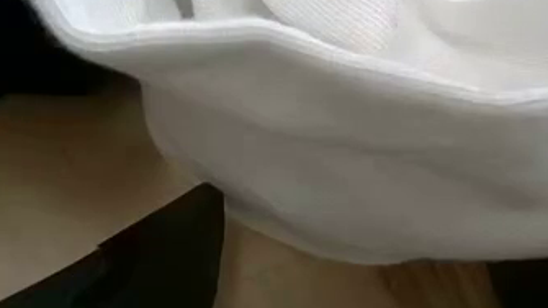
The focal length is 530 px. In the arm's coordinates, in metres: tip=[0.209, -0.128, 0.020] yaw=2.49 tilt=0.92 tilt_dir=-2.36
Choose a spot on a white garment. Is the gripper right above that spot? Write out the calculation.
White garment: at (411, 112)
Where the gripper would land: (349, 210)
Error right in the picture ≈ -0.006 m (measured parallel to the ground, though from here the point appears right of the landing spot)
Error up in the picture ≈ -0.007 m (measured parallel to the ground, though from here the point appears above the landing spot)
Picture right, in the arm's axes = (cos(yaw), sin(yaw)) = (cos(2.49), sin(2.49)) = (-0.795, 0.606)
Picture up, in the arm's axes = (-sin(yaw), cos(yaw)) = (-0.606, -0.795)
Move = error right * picture right + error up * picture up = -0.006 * (-0.795, 0.606) + (-0.007) * (-0.606, -0.795) = (0.009, 0.002) m
Target = tip + move = (0.209, -0.128) + (0.009, 0.002) = (0.218, -0.126) m
Length of the move = sqrt(0.009^2 + 0.002^2) = 0.009 m
Lined up (within 0.02 m)? 0.009 < 0.02, so yes
